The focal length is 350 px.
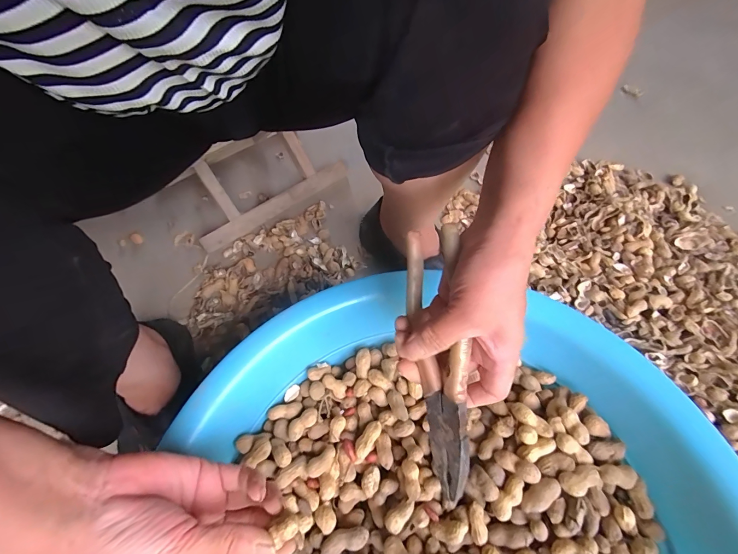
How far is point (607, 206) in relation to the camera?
55.3 cm

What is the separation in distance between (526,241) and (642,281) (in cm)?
37.5

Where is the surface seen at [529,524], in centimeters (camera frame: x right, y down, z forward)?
(13.1, 20.2, 28.4)

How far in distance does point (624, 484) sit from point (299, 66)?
1.565ft

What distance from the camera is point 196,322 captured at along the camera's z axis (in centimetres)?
49.3

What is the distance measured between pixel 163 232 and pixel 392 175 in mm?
494

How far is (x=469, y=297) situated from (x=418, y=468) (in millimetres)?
190

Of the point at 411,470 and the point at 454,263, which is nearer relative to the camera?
the point at 454,263

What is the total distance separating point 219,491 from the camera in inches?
10.01

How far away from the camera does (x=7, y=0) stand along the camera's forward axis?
0.454 ft

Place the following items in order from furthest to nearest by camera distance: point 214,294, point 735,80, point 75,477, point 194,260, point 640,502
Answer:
1. point 735,80
2. point 194,260
3. point 214,294
4. point 640,502
5. point 75,477

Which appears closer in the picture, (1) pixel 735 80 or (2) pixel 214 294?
(2) pixel 214 294

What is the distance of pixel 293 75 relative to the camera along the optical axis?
1.160 feet

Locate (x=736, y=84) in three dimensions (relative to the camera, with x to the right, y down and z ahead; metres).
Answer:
(0.934, -0.488, 0.885)

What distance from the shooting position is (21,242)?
0.213 meters

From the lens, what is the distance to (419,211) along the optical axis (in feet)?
1.212

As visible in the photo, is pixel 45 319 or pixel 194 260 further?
pixel 194 260

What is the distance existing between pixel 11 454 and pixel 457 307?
26.5 centimetres

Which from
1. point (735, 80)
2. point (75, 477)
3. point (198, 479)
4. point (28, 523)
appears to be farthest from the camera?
point (735, 80)

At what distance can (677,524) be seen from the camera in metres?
0.273

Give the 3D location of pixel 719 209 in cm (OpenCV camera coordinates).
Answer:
(59.5, -11.4, 59.2)

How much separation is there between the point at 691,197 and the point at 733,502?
0.519 meters

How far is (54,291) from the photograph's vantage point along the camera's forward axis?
220mm
